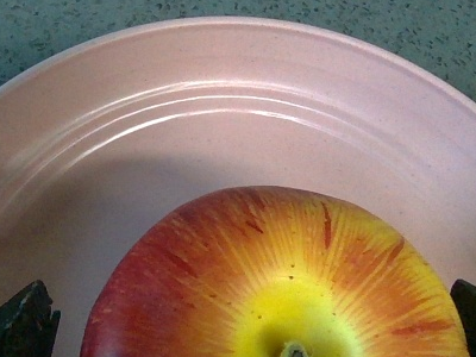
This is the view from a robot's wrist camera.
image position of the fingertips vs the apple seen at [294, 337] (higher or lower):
Higher.
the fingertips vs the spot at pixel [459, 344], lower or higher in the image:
Higher.
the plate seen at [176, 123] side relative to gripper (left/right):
Left.
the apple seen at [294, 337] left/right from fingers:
Right 0.6 cm.
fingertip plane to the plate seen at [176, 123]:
6.1 cm.
